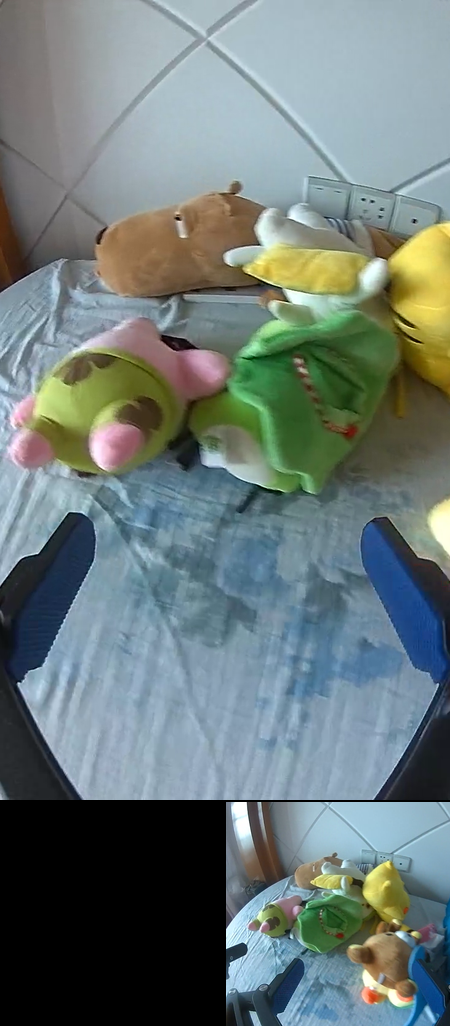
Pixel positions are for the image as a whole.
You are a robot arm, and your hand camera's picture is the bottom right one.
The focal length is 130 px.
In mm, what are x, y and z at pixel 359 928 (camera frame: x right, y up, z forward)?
(75, -49, 448)

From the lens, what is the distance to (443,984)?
5.6cm

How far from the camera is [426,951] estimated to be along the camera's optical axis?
1.007 feet

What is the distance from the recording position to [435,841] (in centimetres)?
40.5

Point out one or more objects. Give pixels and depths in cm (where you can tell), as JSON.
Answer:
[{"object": "brown capybara plush", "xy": [310, 872], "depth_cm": 60.6}, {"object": "green-dressed plush", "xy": [329, 922], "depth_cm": 39.9}, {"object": "yellow plush", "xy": [388, 893], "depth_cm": 33.0}, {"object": "blue strap", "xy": [412, 1016]}, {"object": "brown bear plush", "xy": [386, 958], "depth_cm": 19.7}]

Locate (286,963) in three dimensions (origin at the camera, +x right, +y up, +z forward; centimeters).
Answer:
(-18.3, -16.8, 40.8)

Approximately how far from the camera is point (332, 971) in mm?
376

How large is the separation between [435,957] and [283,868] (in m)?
1.116

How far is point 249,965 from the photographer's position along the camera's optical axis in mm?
410

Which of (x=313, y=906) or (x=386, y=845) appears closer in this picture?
(x=313, y=906)

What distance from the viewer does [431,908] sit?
1.632ft

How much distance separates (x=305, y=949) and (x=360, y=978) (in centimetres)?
21.7

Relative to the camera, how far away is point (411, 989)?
164 millimetres

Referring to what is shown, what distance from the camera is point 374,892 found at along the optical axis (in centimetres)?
34.3

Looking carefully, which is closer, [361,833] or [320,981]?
[320,981]

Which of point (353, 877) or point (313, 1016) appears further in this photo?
point (353, 877)

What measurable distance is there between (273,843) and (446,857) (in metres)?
1.042

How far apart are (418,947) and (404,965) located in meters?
0.040
